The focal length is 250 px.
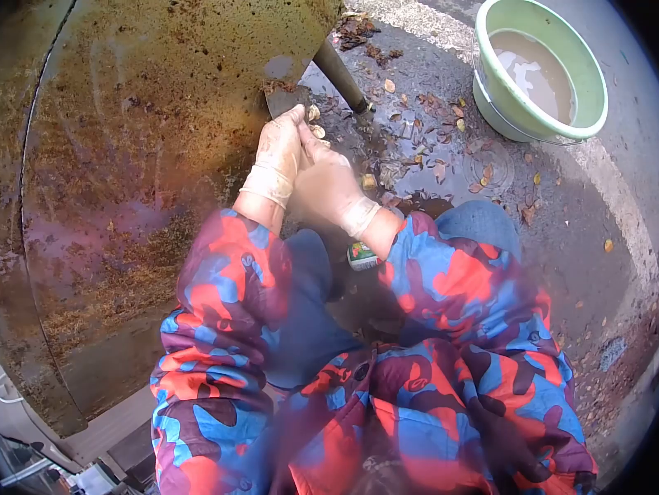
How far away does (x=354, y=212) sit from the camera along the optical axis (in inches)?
10.85

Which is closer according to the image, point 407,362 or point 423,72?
point 407,362

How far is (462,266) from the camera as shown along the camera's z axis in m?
0.25

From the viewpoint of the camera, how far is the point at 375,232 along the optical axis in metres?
0.27

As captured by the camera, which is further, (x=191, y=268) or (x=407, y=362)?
(x=191, y=268)

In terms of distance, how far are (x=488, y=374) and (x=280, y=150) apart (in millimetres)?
307

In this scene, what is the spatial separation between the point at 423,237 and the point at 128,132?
29.9 cm

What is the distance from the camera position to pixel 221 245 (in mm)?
240

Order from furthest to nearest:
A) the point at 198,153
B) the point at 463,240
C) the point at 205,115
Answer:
the point at 463,240 > the point at 198,153 > the point at 205,115

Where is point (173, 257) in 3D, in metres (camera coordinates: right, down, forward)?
(-0.200, 0.013, 0.279)

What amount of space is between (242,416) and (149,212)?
220 mm

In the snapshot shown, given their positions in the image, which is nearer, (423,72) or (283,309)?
(283,309)

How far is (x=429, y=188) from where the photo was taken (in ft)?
2.11

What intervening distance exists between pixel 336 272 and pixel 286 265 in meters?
0.49

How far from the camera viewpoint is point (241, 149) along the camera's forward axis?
0.940 ft

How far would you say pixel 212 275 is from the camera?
23.5 cm

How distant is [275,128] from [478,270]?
271 mm

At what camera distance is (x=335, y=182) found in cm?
27.6

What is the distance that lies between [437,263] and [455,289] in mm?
35

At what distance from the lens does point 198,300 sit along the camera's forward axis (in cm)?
22.3

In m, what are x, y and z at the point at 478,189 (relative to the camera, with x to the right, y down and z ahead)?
(0.415, -0.156, 0.594)

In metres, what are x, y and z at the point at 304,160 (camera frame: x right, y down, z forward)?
(-0.030, -0.109, 0.303)

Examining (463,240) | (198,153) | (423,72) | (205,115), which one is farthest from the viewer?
(423,72)
